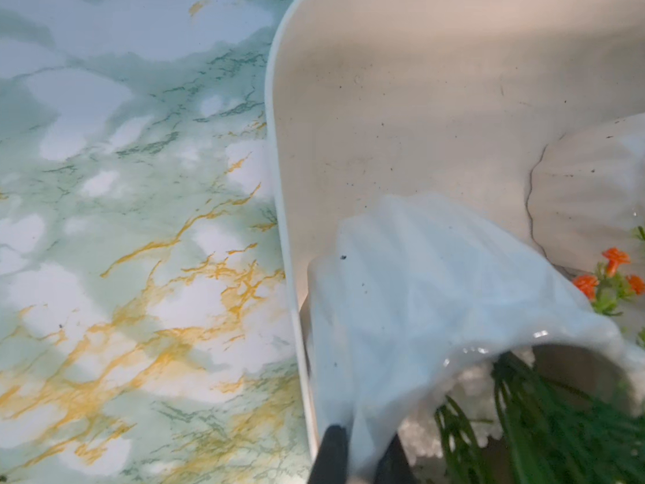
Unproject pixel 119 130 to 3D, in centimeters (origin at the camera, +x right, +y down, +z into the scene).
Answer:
(-9.2, -4.8, 18.3)

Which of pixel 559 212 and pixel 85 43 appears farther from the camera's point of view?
pixel 559 212

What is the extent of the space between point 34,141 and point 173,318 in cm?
9.3

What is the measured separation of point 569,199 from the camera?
21.5cm

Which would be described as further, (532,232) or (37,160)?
(532,232)

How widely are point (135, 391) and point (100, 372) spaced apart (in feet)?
0.057

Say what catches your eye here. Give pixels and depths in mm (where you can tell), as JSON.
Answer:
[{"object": "potted gypsophila", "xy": [428, 298]}, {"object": "cream storage box", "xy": [411, 51], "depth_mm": 201}]

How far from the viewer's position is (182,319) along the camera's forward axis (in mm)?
193

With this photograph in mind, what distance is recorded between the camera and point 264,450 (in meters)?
0.206

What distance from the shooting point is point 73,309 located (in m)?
0.181

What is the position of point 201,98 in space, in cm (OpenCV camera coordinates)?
(-5.8, -6.6, 19.1)

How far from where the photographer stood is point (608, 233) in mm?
197

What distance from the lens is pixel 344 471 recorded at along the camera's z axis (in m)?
0.078

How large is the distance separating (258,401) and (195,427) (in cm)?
3.1

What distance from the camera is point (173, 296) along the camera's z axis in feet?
0.629

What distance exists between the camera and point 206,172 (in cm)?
19.3

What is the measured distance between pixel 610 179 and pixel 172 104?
22.6 centimetres

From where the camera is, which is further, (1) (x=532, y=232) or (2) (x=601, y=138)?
(1) (x=532, y=232)
